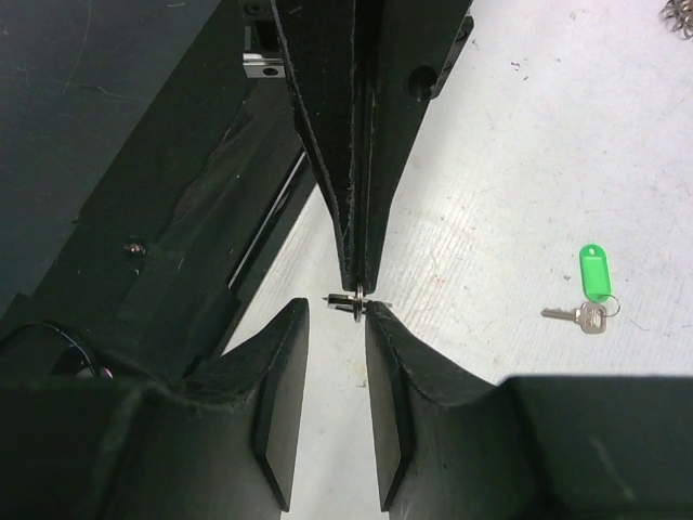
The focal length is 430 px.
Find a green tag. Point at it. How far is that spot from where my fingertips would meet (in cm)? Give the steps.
Where the fingertips would meet: at (335, 312), depth: about 14.9 cm
Green tag: at (592, 257), depth: about 35.6 cm
Forward = object depth - fingertip depth = 35.6 - 14.9 = 20.7 cm
Right of the fingertips: about 21.2 cm
Down from the fingertips: about -2.0 cm
Total distance = sqrt(forward^2 + right^2 + down^2) = sqrt(20.7^2 + 21.2^2 + (-2.0)^2) = 29.7 cm
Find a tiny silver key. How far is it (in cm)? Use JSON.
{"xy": [590, 316], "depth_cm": 34.7}
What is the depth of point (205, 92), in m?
0.369
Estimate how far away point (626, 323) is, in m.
0.348
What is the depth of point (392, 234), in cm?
35.2
